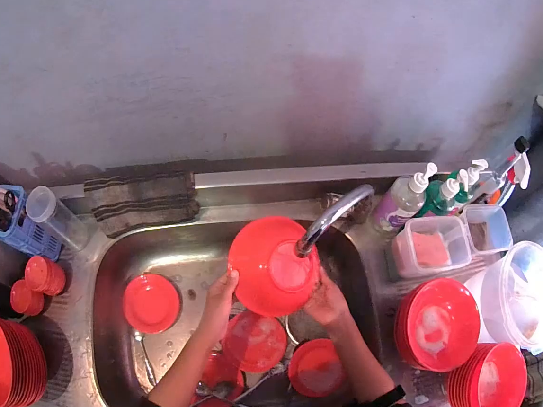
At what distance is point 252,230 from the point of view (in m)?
0.458

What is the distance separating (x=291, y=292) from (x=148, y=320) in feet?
1.236

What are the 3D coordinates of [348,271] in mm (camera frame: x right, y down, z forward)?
(186, 165, 680)

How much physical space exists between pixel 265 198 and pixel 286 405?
0.455 m

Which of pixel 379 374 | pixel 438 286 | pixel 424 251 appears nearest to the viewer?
pixel 379 374

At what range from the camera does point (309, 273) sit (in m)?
0.456

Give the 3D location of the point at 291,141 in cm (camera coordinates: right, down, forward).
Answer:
(4.4, -13.2, 61.4)

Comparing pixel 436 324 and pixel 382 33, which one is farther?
pixel 436 324

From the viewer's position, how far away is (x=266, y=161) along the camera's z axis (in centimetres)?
66.9

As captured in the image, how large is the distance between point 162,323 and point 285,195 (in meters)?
0.413

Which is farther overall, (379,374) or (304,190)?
(304,190)

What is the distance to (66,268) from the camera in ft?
1.613

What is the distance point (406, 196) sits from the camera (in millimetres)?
512

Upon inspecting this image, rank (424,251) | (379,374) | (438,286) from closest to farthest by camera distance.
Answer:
1. (379,374)
2. (438,286)
3. (424,251)

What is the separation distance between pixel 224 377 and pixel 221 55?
0.626 metres

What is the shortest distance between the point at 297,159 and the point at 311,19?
35.9 centimetres

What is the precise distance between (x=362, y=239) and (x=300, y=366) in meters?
0.311

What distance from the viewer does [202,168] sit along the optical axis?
631 millimetres

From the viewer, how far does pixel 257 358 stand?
57.8cm

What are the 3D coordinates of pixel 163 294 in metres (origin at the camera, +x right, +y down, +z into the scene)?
(-0.250, 0.213, 0.624)

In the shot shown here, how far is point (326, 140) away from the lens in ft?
2.044

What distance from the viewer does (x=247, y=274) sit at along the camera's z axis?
440 mm

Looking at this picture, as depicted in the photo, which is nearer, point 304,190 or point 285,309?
point 285,309
